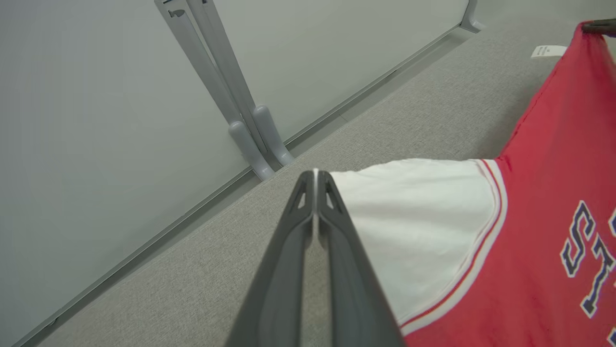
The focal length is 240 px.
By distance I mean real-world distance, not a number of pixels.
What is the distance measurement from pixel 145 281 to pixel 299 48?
478mm

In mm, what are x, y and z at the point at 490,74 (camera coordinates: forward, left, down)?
(358, -285, -142)

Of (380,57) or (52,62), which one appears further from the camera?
(380,57)

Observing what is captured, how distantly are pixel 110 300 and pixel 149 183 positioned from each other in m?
0.30

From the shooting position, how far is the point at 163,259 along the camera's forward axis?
0.26 m

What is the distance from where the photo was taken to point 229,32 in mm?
394

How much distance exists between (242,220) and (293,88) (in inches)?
15.23

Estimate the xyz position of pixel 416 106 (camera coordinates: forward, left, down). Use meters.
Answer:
(0.339, -0.157, -0.086)

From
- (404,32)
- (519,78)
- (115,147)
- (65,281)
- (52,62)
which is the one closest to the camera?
(52,62)

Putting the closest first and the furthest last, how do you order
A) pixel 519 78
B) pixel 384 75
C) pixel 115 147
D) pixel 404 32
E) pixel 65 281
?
1. pixel 519 78
2. pixel 115 147
3. pixel 65 281
4. pixel 404 32
5. pixel 384 75

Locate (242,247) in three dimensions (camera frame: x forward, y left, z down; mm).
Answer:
(248, 69, 87)

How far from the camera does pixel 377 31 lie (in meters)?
0.60

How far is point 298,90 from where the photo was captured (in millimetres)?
577

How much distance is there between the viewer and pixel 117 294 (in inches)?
9.45

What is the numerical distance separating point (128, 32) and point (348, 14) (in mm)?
423

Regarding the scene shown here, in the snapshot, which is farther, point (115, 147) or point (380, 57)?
point (380, 57)

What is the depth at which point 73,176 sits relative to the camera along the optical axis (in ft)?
1.26

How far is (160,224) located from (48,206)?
8.77 inches

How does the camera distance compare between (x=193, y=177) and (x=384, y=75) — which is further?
(x=384, y=75)

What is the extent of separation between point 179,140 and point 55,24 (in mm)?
246

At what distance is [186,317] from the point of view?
0.703ft

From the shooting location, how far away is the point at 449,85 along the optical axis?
0.36 m

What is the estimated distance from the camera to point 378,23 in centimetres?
59.0
